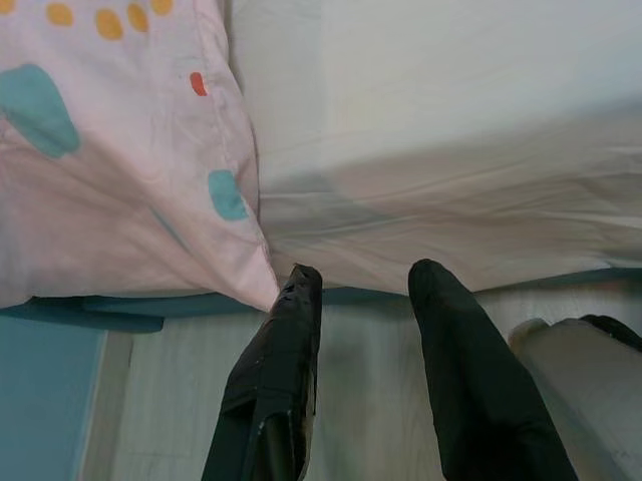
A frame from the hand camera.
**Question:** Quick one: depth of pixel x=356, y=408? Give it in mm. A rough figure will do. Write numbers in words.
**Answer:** six hundred fifteen millimetres

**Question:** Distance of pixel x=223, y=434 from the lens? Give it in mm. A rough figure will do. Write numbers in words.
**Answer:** sixty-two millimetres

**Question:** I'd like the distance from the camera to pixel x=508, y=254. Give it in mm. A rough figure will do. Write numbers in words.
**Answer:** three hundred eleven millimetres

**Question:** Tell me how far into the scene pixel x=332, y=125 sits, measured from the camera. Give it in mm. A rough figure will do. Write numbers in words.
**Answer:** two hundred sixty millimetres

